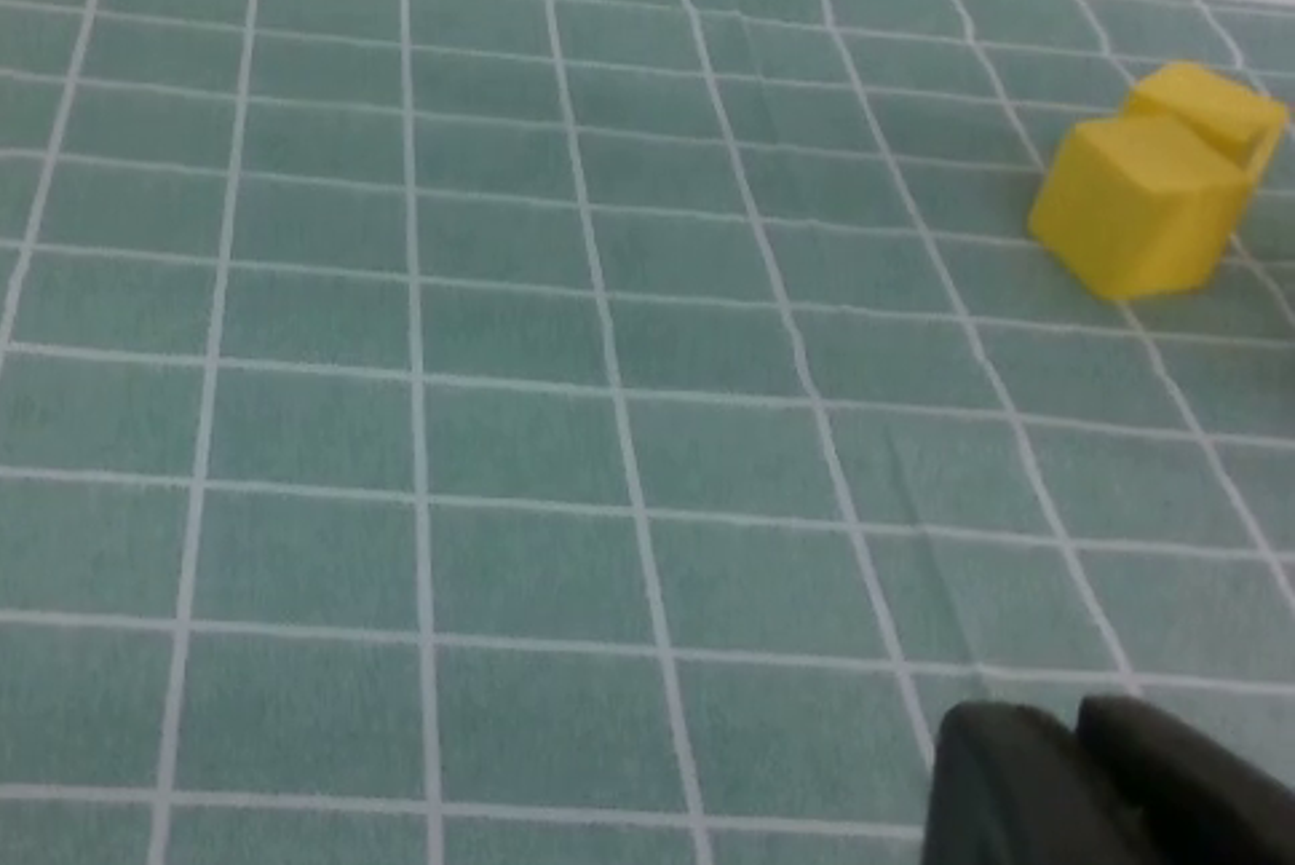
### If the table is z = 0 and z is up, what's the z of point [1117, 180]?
approx. 3.1 centimetres

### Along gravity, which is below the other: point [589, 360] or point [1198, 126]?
point [589, 360]

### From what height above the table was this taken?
approx. 24.1 centimetres

